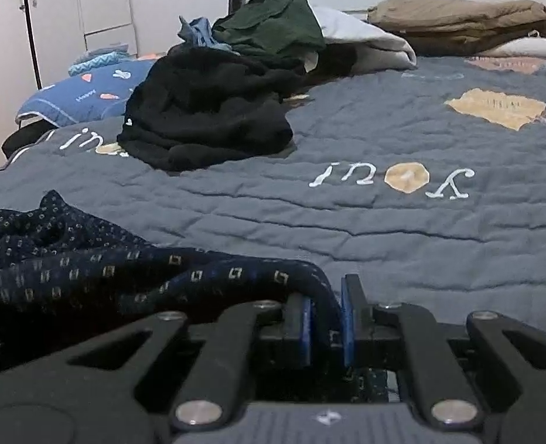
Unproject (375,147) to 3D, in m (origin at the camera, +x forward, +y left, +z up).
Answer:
(0.621, -0.151, 0.109)

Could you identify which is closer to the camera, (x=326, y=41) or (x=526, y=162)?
(x=526, y=162)

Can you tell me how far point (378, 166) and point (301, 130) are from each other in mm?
219

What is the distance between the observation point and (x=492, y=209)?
0.43 meters

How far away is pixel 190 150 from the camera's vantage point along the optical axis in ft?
2.08

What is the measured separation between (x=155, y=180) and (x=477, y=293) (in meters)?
0.45

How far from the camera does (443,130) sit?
65.9 cm

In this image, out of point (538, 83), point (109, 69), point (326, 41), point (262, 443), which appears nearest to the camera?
point (262, 443)

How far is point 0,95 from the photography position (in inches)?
70.10

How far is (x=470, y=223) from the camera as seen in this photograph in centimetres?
41.2

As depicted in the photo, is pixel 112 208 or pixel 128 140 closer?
pixel 112 208

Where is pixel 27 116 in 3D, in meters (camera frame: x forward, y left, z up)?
(1.101, 0.728, 0.286)

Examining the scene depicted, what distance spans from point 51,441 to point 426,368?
0.06 meters

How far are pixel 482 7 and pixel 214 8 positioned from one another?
4.657 feet

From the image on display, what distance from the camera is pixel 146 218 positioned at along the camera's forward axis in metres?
0.50

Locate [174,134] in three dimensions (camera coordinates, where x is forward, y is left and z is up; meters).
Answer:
(0.714, 0.168, 0.145)

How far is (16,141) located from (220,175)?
0.91 m

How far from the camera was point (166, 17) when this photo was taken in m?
2.26

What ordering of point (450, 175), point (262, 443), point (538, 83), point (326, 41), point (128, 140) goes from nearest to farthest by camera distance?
1. point (262, 443)
2. point (450, 175)
3. point (128, 140)
4. point (538, 83)
5. point (326, 41)

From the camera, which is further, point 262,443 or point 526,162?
point 526,162

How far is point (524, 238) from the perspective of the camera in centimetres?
37.2

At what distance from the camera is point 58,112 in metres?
1.04

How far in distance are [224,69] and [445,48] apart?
81.6 centimetres
